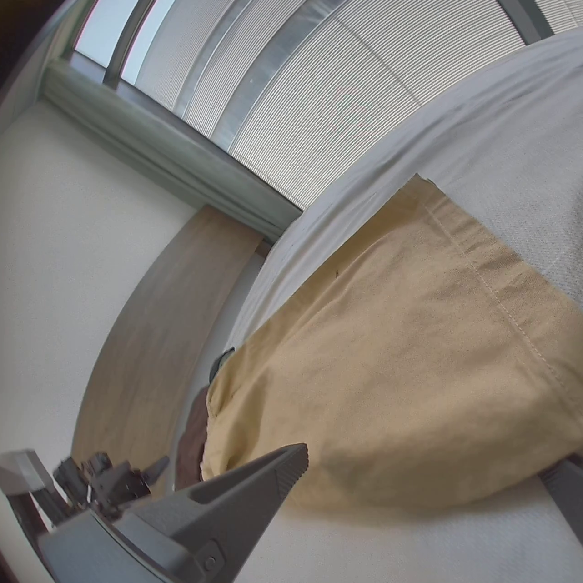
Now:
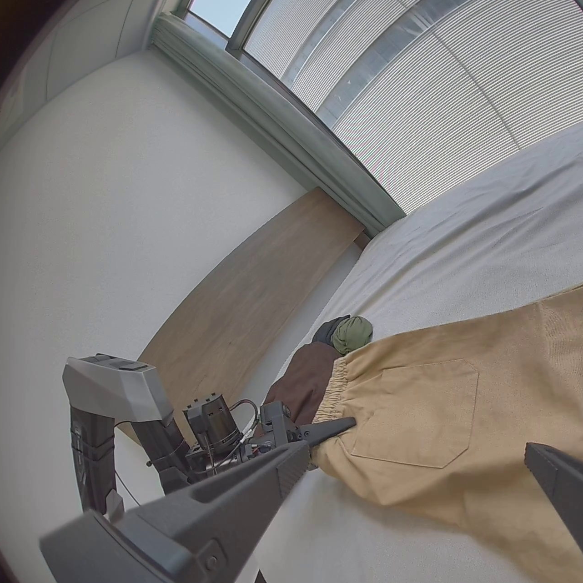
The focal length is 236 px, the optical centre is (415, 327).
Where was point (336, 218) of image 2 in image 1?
[231, 234]
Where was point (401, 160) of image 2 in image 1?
[285, 157]
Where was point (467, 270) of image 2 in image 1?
hidden
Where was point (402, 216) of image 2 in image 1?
[297, 217]
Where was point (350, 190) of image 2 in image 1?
[239, 201]
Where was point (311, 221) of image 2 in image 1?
[204, 244]
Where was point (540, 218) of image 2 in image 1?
[388, 191]
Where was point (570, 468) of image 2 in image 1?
on the gripper
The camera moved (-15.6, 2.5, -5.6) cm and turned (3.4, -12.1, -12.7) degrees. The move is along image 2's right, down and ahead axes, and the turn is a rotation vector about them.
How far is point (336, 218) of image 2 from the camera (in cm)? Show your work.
Same point in image 1: (231, 234)
Lens distortion: too large to triangulate
Estimated depth ≈ 125.9 cm
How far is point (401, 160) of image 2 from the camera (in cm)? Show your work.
Same point in image 1: (285, 157)
Lens distortion: too large to triangulate
Estimated depth ≈ 109.7 cm
